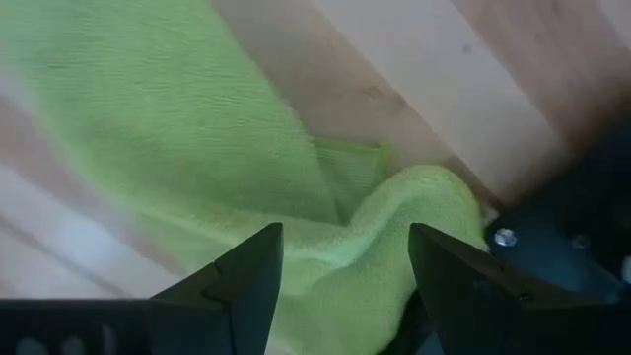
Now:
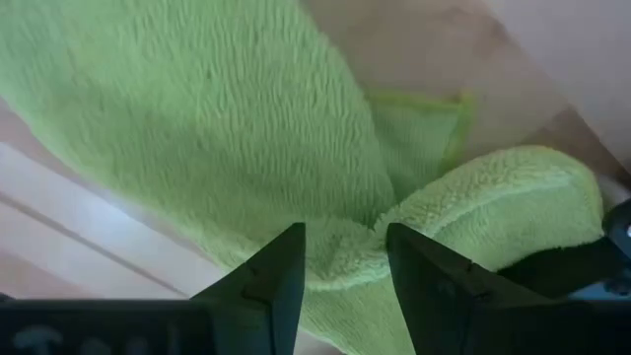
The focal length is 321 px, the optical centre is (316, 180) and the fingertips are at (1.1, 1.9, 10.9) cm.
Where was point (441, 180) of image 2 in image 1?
[374, 193]
